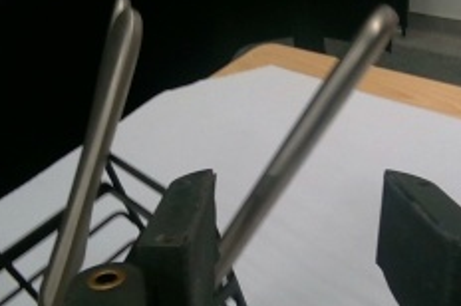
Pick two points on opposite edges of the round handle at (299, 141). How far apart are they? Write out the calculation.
Physical size ≈ 7.0 cm
Opposite edges: (221, 255), (392, 9)
Size in pixels = sqrt((392 - 221)^2 + (255 - 9)^2) = 300 px
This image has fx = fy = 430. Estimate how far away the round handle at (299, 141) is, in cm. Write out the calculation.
Depth = focal length * physical size / size in pixels = 430 * 7.0 / 300 = 10.0 cm
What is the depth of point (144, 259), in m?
0.073
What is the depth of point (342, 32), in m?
1.482
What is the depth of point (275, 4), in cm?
157.2
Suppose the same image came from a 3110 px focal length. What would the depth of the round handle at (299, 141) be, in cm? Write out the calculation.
Depth = focal length * physical size / size in pixels = 3110 * 7.0 / 300 = 72.6 cm
